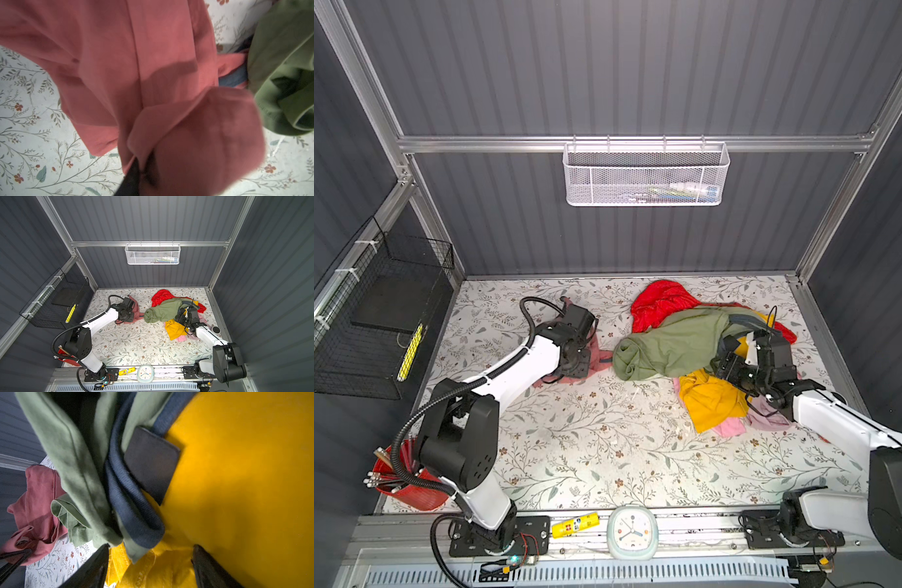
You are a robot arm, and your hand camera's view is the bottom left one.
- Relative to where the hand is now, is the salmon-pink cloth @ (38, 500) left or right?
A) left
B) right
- A
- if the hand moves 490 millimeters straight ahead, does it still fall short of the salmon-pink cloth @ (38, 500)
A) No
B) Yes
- A
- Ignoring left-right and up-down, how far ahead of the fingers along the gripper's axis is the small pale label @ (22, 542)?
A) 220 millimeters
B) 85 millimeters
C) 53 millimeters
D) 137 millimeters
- D
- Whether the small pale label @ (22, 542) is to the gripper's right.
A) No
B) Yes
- A
